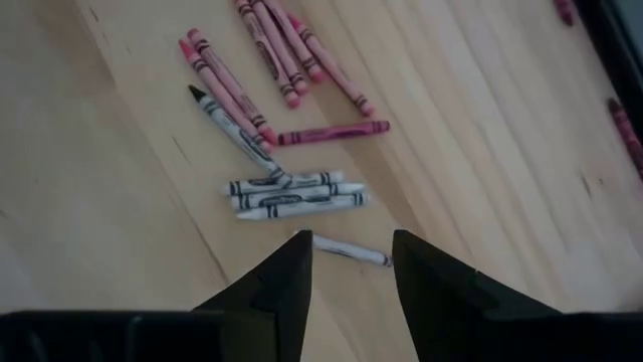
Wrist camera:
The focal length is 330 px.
The surface at (408,243) and the surface at (229,120) are 15.9 cm apart.
The surface at (442,136) and the surface at (71,62) are 25.8 cm apart.
The surface at (214,286) and the surface at (474,301) are 18.4 cm apart.
The surface at (474,301) is at a depth of 6.0 cm.
